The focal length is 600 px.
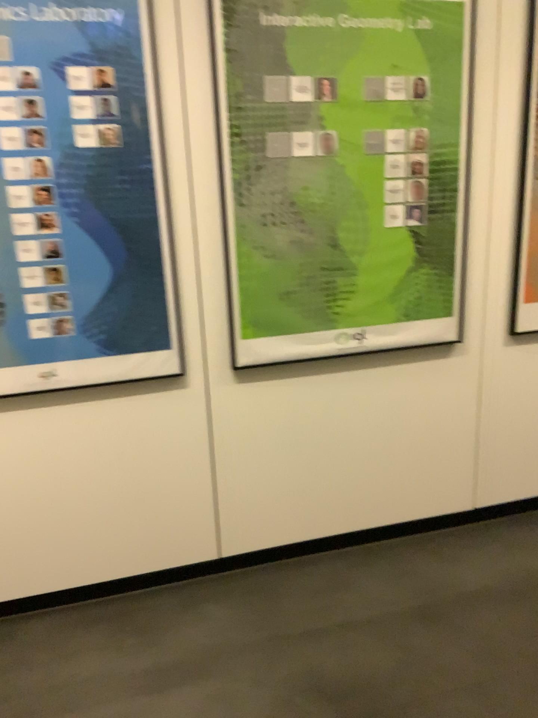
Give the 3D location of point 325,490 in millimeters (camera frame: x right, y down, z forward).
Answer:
(230, 562, 2414)

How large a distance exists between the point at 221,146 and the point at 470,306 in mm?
1154

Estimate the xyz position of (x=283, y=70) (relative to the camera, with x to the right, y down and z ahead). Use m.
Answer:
(0.05, -0.91, 1.94)

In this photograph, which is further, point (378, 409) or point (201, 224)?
point (378, 409)

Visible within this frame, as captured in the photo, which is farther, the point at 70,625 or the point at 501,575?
the point at 501,575

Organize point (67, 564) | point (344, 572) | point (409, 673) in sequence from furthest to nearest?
point (344, 572), point (67, 564), point (409, 673)

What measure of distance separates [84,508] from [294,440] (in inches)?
31.9

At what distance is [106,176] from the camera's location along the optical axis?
73.8 inches

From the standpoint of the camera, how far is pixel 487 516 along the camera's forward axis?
2.67 metres

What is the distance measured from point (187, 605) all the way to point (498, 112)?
213cm

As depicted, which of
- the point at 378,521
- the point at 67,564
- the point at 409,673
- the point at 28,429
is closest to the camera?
the point at 409,673

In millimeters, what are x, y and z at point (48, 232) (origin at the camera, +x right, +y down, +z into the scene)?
(-687, -369, 1870)

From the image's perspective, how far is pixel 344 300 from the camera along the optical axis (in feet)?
7.21

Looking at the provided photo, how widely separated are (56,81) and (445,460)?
2.01m

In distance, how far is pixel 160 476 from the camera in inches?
86.8

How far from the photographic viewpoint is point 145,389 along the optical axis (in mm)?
2105

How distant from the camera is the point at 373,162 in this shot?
2096 mm

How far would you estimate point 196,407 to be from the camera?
2174mm

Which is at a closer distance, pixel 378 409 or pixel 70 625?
pixel 70 625

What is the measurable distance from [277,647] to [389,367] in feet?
3.55

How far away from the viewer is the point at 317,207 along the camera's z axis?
208 cm

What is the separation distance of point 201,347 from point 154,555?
2.71 ft

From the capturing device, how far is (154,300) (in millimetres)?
2018
